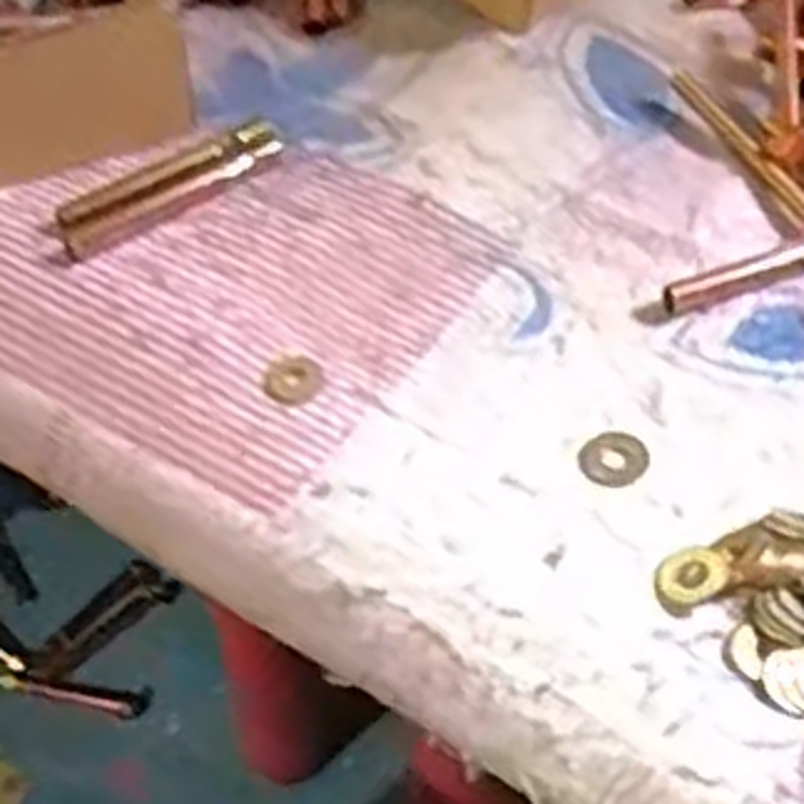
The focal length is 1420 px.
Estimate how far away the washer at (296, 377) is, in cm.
54.9
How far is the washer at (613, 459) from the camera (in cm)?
52.8
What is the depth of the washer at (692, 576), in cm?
50.0
